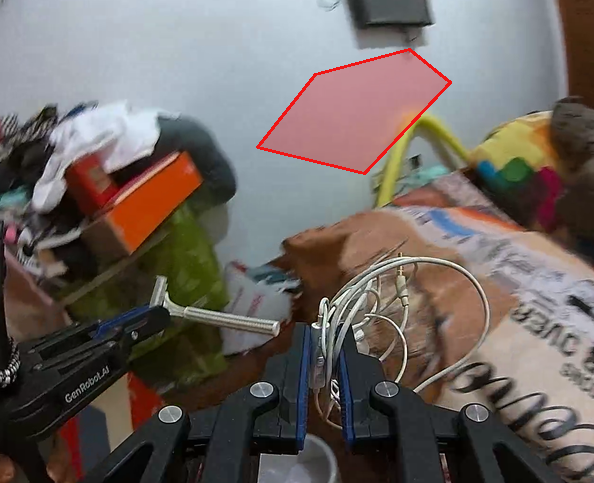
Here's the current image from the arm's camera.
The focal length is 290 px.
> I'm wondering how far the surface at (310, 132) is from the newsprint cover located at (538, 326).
105 cm.
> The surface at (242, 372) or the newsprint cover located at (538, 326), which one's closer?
The newsprint cover located at (538, 326).
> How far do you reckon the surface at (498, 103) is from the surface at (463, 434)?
206 cm.
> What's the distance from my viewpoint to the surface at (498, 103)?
140 cm.
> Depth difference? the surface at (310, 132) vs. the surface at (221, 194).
15 cm.
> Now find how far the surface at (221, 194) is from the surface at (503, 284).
87 cm.
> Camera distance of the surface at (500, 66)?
128 cm.
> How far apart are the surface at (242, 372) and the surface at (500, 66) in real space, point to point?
221 cm.
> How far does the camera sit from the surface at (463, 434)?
5 cm.
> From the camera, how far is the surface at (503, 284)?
37 cm.
